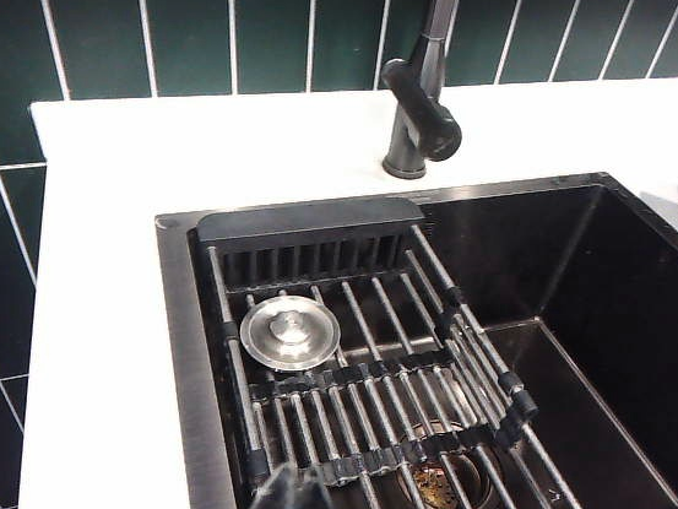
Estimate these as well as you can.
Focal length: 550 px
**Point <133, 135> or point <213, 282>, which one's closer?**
Closer: point <213, 282>

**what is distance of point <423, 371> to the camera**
About 48.1 cm from the camera.

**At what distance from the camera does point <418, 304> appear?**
I'd say 54.1 cm.

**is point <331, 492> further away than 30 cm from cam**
Yes

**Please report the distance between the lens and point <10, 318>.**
65.5 cm from the camera.

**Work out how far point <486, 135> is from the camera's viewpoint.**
69.4 cm or so.

